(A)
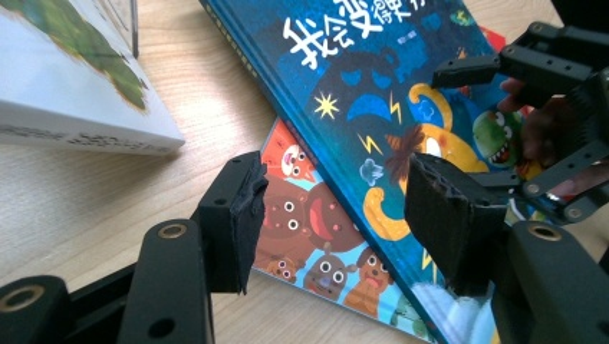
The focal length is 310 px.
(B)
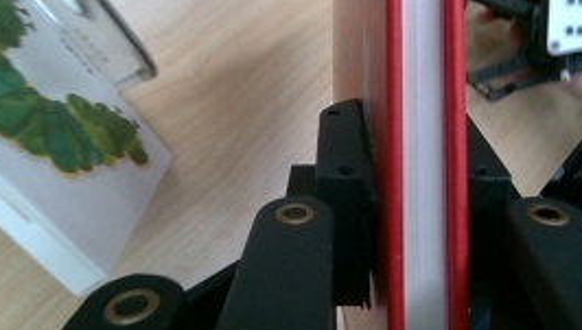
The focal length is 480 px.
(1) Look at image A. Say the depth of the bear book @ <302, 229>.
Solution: About 169mm
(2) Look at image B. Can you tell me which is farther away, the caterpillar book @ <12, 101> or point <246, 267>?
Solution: The caterpillar book @ <12, 101>
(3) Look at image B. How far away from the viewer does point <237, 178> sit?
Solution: About 349mm
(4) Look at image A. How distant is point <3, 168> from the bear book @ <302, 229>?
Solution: About 141mm
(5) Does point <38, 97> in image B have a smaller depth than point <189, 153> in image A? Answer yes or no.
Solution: No
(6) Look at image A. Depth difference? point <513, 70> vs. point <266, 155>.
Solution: About 34mm
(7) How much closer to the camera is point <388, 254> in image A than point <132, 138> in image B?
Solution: 102mm
